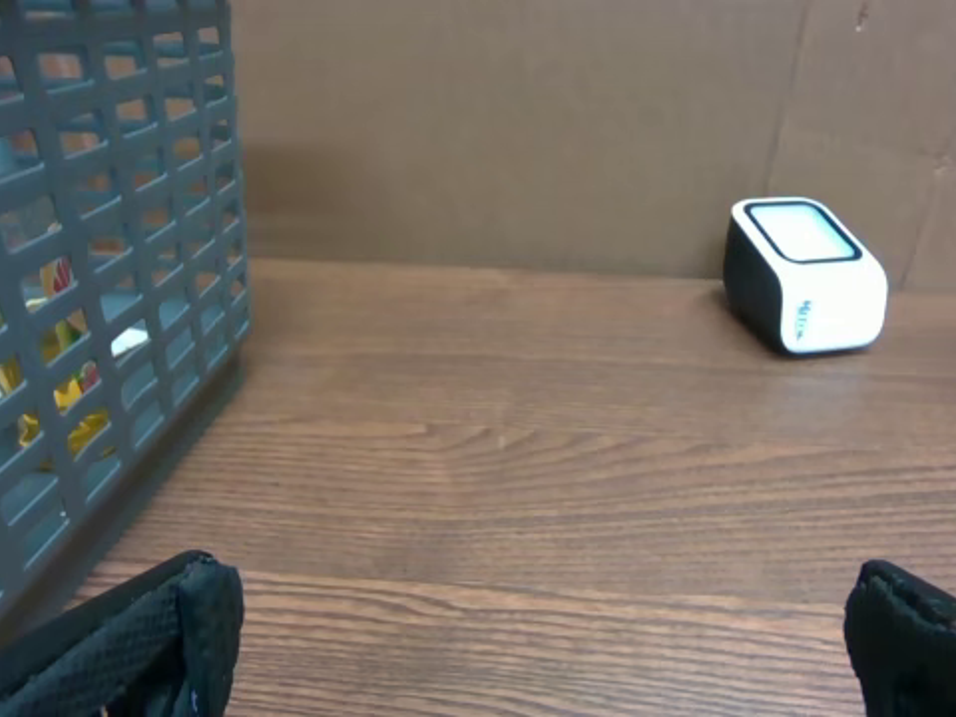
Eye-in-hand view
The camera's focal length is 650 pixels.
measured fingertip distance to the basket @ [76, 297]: 24.1 centimetres
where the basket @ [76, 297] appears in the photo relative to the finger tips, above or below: above
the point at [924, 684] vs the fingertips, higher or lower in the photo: lower
